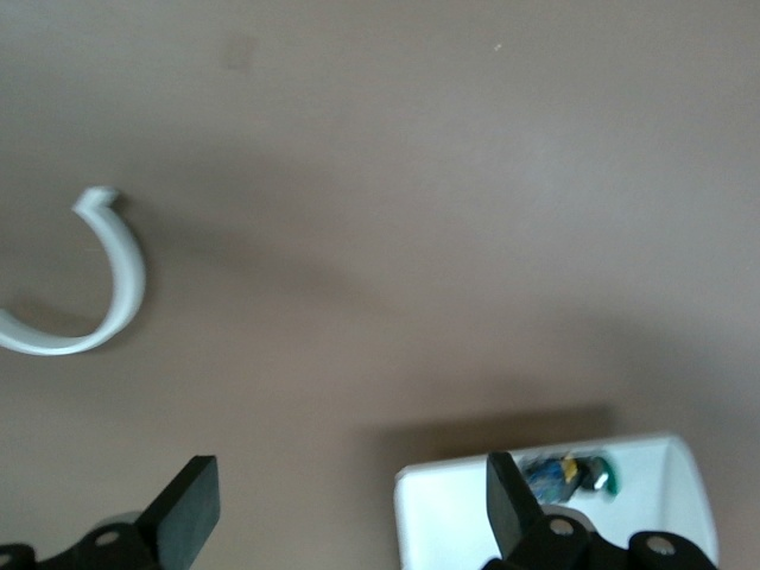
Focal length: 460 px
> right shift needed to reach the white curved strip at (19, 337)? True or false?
false
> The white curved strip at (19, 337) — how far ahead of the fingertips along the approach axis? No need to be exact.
around 0.27 m
